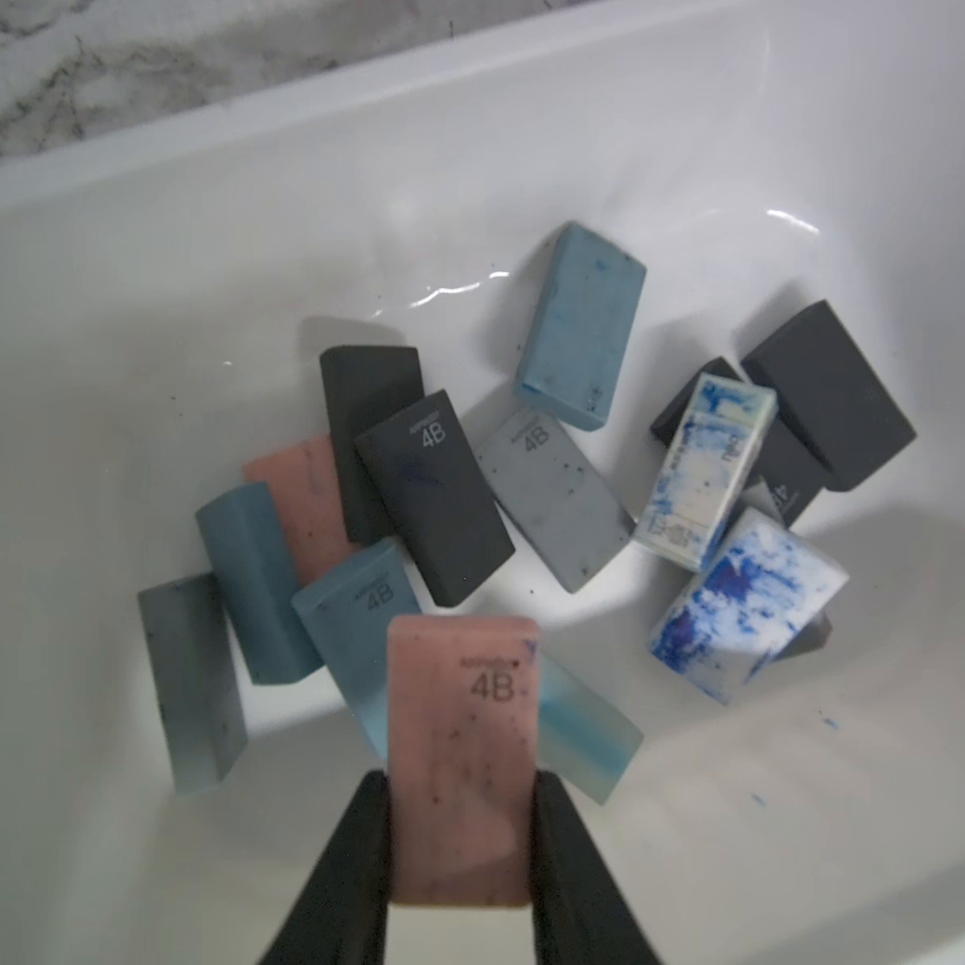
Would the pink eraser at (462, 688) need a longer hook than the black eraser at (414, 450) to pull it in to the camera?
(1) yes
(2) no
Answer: 2
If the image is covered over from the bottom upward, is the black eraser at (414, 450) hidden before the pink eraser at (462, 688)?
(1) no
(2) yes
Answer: 1
